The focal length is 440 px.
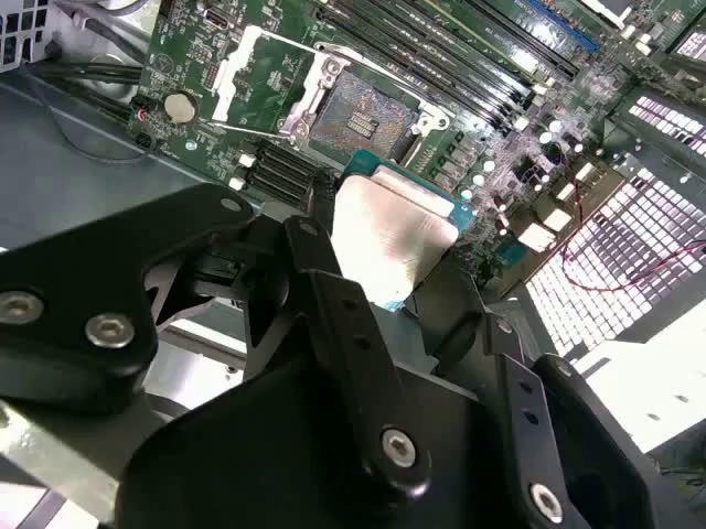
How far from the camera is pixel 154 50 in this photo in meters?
0.278

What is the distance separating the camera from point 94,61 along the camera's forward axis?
298 mm

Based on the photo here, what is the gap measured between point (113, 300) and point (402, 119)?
26.2 cm

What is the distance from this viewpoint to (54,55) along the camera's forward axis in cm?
29.2

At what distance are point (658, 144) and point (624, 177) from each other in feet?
0.092

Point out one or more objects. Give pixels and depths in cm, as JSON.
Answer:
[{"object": "mouth unobstructed", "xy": [263, 79], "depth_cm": 28.7}]

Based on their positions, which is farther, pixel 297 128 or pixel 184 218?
pixel 297 128

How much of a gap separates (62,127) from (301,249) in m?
0.270

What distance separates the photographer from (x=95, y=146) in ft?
0.944

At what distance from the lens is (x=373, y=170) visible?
0.449 ft

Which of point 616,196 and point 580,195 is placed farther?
point 580,195

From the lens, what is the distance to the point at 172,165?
1.037 ft

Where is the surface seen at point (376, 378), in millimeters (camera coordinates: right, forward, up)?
(4, 71, -19)

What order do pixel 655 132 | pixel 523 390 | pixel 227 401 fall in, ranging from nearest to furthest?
pixel 227 401
pixel 523 390
pixel 655 132

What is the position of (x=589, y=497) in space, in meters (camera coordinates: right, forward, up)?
(0.048, 0.088, -0.048)

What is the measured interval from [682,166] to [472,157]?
0.406 feet

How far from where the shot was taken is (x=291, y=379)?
7.3cm

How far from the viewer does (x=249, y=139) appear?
1.015 ft
